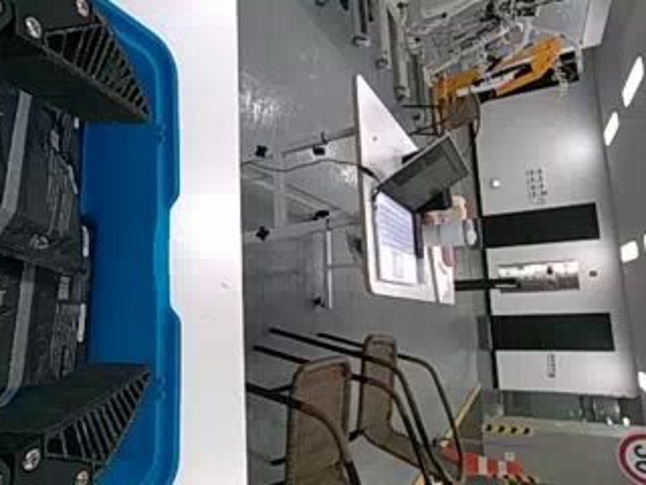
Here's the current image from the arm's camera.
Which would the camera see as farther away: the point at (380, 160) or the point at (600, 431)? I think the point at (600, 431).
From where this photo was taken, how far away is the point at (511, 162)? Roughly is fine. Close to 8.1 m.
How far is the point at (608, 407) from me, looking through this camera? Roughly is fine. Its depth is about 7.5 m.
